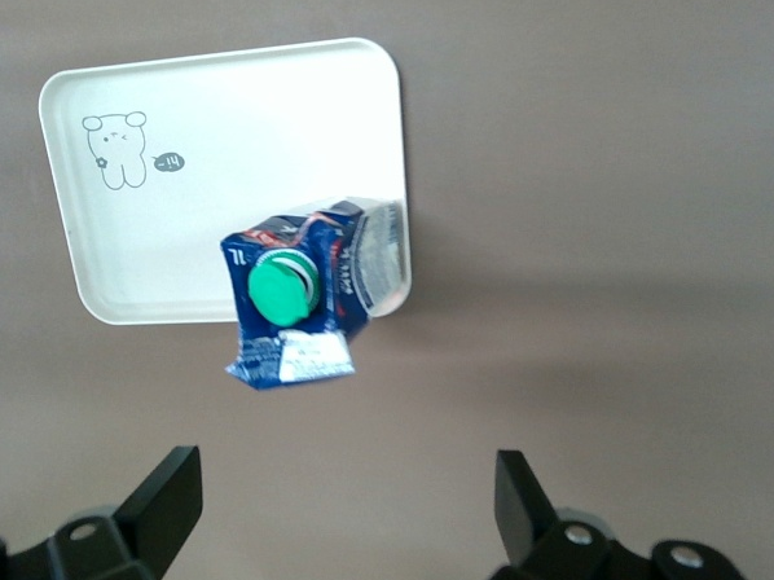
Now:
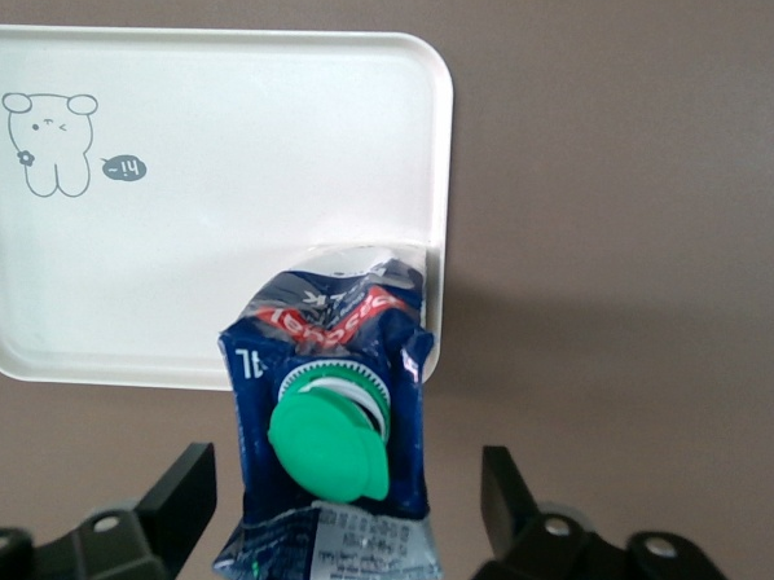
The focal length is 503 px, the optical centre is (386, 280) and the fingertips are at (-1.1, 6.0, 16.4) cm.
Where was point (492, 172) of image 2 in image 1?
[438, 134]
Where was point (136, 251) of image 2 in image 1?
[183, 223]
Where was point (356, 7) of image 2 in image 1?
[322, 22]
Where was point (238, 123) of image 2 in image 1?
[246, 119]
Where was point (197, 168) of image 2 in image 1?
[220, 156]
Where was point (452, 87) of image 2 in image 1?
[397, 72]
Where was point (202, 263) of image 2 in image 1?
[230, 226]
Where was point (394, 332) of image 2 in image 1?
[317, 231]
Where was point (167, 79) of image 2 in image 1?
[192, 93]
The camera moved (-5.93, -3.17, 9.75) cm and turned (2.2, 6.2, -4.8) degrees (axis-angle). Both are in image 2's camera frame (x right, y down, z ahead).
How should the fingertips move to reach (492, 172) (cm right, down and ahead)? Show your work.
Match in image 1: (438, 134)
Lens distortion: small
With the camera's turn undone = (438, 134) rotated by (-2.2, -6.2, 4.8) degrees = (394, 158)
Disparity in x = 394 - 492 = -98 px
Pixels from centre = 394 - 386 = 8 px
Depth = (focal length · move right - pixels from centre · move ahead) / disparity = (503 · (-5.93) - 8 · 9.75) / (-98) = (-2982.79 - 78) / (-98) = -3060.79 / (-98) = 31.2 cm
Right of the camera = (x - centre x) · depth / focal length = (492 - 386) · 31.2 / 503 = 6.6 cm
Down from the camera = (y - centre y) · depth / focal length = (172 - 280) · 31.2 / 503 = -6.7 cm
From the fingertips = (right, down, depth) - fingertips = (6.6, -6.7, 31.2) - (-1.1, 6.0, 16.4) = (7.7, -12.7, 14.8) cm
If I closed now, would that point be between the fingertips? no
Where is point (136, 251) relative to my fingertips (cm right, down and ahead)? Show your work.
Match in image 1: (183, 223)
Lens distortion: small
With the camera's turn undone = (183, 223) rotated by (-2.2, -6.2, 4.8) degrees = (123, 220)
Disparity in y = 220 - 251 = -31 px
Pixels from centre = 220 - 280 = -60 px
Depth = (focal length · move down - pixels from centre · move ahead) / disparity = (503 · (-3.17) - (-60) · 9.75) / (-31) = (-1594.51 - (-585)) / (-31) = -1009.51 / (-31) = 32.6 cm
Right of the camera ≈ -16.4 cm
Down from the camera ≈ -1.9 cm
From the fingertips = (right, down, depth) - fingertips = (-16.4, -1.9, 32.6) - (-1.1, 6.0, 16.4) = (-15.3, -7.9, 16.2) cm
If I closed now, would that point be between the fingertips? no
